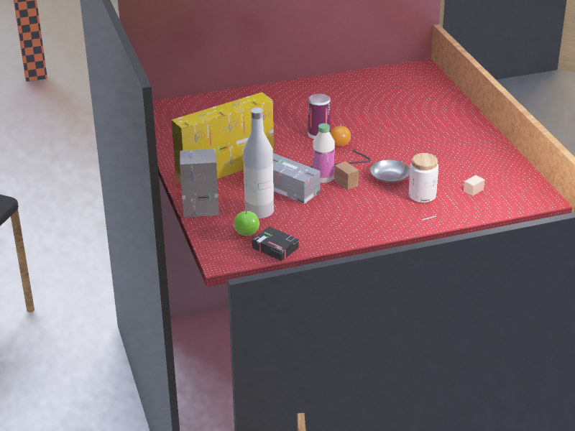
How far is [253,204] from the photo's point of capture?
3022 millimetres

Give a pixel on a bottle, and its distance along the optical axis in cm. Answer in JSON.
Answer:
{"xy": [324, 154], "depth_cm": 313.5}

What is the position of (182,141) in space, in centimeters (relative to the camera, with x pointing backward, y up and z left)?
(-307.7, 19.7, 28.0)

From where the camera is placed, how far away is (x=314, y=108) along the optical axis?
332.2 cm

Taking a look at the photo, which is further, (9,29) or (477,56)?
(9,29)

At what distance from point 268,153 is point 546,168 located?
79.3 cm

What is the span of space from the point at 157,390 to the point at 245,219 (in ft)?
2.012

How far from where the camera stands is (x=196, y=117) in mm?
3104

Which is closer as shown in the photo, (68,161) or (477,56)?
(68,161)

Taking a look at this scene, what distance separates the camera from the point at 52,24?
6.144 m

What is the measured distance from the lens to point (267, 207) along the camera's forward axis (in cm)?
303.1

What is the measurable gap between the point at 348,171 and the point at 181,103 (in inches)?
27.28

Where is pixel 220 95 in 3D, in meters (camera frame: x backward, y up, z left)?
(-3.614, 0.373, 0.210)

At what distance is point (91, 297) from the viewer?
417.6cm

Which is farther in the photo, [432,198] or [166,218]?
[166,218]

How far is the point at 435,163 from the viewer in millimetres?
3043

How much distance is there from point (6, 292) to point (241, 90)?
1.241m

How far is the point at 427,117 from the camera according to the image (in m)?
3.488
